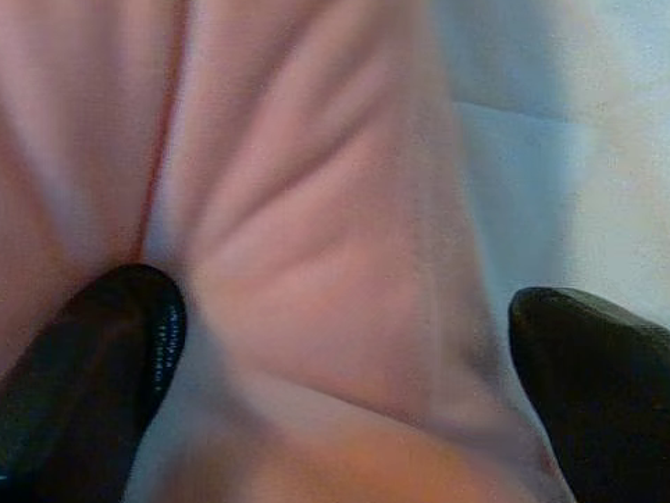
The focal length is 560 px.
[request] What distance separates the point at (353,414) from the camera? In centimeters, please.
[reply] roughly 9.3cm
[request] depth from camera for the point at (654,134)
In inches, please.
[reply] roughly 4.9in
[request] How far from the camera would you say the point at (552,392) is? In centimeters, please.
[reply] roughly 9.2cm
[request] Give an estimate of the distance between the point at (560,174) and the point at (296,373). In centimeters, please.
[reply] roughly 7.5cm
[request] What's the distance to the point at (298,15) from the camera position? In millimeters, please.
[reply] roughly 84mm
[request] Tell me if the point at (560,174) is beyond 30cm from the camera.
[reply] no
